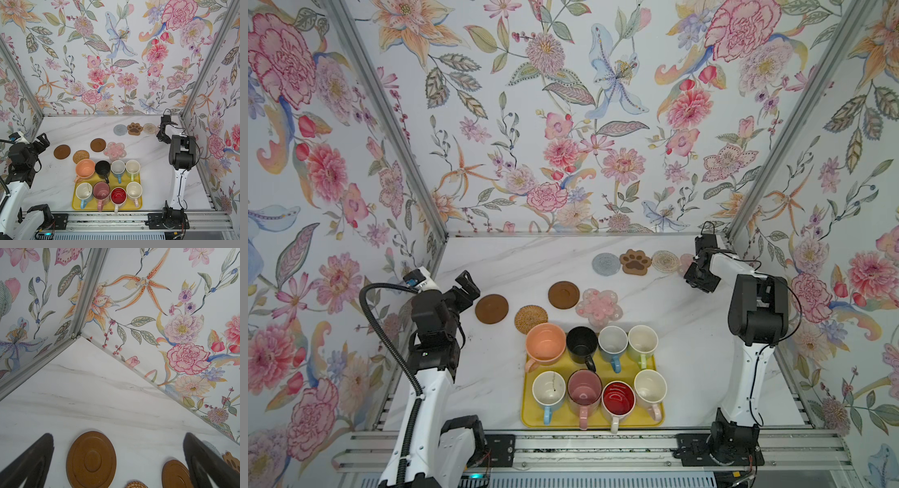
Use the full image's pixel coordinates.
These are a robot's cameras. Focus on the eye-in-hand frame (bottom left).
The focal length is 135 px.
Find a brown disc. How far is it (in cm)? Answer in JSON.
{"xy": [91, 459], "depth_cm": 29.0}
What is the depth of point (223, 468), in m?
0.063
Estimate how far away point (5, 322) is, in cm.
27.7
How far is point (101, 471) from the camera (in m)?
0.285
